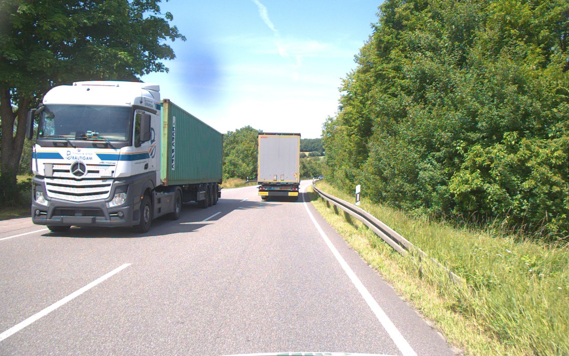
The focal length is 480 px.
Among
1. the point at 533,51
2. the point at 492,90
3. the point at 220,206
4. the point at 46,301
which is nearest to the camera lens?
the point at 46,301

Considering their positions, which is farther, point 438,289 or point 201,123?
point 201,123

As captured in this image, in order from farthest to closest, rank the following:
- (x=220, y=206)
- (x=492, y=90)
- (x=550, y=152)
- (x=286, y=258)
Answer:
(x=220, y=206)
(x=492, y=90)
(x=550, y=152)
(x=286, y=258)

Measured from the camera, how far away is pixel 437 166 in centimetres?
1409

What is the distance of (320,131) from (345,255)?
59.1 metres

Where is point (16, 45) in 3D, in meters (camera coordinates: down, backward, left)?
(-4.25, -16.52, 9.43)

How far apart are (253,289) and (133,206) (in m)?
7.03

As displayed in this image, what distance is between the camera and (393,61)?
62.1ft

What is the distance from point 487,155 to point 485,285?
781cm

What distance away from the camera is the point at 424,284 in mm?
6553

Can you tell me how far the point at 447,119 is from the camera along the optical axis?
546 inches

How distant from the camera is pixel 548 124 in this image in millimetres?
11980

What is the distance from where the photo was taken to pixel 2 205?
19580mm

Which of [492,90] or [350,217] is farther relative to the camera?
[350,217]

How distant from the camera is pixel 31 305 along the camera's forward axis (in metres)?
5.69

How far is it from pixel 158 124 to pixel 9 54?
654 cm

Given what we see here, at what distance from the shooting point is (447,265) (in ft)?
20.0

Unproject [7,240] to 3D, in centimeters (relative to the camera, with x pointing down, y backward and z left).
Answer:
(143, -1107, 651)

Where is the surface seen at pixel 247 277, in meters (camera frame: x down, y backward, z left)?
(1.48, -7.26, 0.63)

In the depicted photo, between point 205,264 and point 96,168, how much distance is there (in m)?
5.84

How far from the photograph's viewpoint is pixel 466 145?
12.6 meters

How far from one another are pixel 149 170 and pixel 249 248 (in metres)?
4.34

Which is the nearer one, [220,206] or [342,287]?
[342,287]
